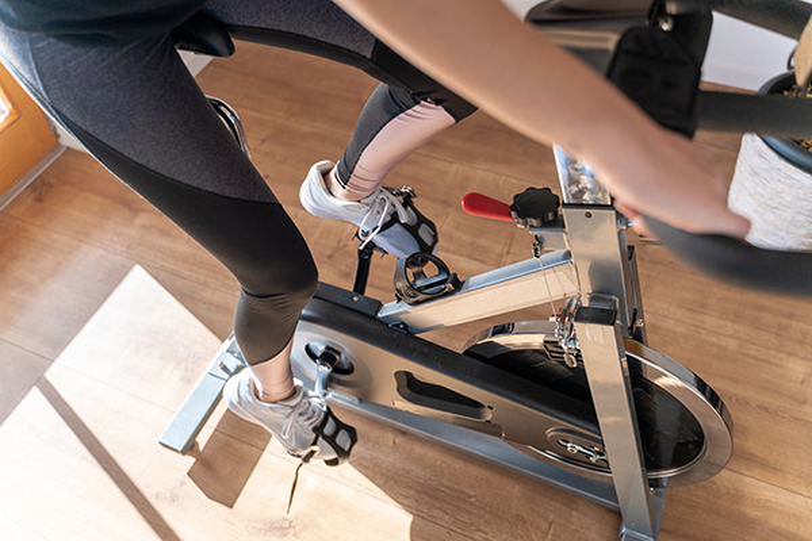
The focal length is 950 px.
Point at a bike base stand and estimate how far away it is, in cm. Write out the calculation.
Pixel: (203, 398)
Edge pixels: (172, 449), (236, 341)
Apparent size = √((236 − 172)² + (449 − 341)²) = 126 px
Actual size ≈ 24.0 cm
Distance from the camera = focal length × actual size / apparent size = 950 × 24.0 / 126 = 181.0 cm
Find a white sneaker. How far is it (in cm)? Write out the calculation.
Pixel: (372, 214)
Edge pixels: (302, 184), (439, 245)
Apparent size = √((439 − 302)² + (245 − 184)²) = 150 px
Actual size ≈ 25.9 cm
Distance from the camera = focal length × actual size / apparent size = 950 × 25.9 / 150 = 164.0 cm
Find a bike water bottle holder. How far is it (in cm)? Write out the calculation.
Pixel: (422, 281)
Edge pixels: (393, 280), (458, 277)
Apparent size = √((458 − 393)² + (280 − 277)²) = 65 px
Actual size ≈ 10.5 cm
Distance from the camera = focal length × actual size / apparent size = 950 × 10.5 / 65 = 153.5 cm
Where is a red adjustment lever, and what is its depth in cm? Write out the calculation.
Pixel: (486, 207)
Edge pixels: (463, 199), (512, 215)
Apparent size = √((512 − 463)² + (215 − 199)²) = 52 px
Actual size ≈ 7.2 cm
Distance from the camera = focal length × actual size / apparent size = 950 × 7.2 / 52 = 131.5 cm
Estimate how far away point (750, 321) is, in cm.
191.9
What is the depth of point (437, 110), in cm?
147.8
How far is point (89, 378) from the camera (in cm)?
190.5
